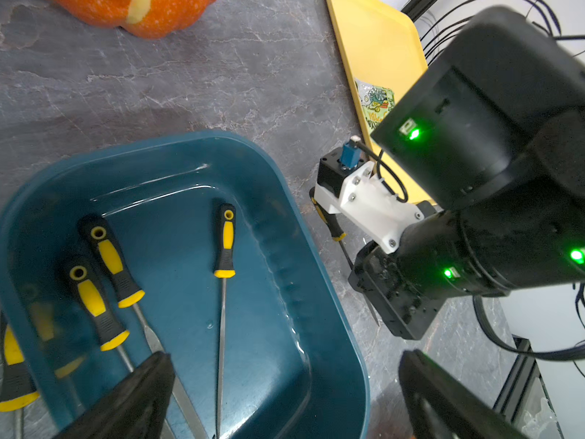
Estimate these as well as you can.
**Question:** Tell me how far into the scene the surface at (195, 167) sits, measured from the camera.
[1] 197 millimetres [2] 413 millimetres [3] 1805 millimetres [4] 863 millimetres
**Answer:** [1] 197 millimetres

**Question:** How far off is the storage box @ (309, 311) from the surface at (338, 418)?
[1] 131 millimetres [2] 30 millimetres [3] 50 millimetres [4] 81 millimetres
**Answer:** [4] 81 millimetres

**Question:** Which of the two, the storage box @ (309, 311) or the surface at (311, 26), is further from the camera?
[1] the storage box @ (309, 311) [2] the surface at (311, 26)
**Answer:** [2] the surface at (311, 26)

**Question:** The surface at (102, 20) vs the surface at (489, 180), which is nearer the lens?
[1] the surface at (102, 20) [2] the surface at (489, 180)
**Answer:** [2] the surface at (489, 180)

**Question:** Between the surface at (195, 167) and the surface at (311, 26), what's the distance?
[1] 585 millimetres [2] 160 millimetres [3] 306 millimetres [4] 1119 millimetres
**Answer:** [3] 306 millimetres

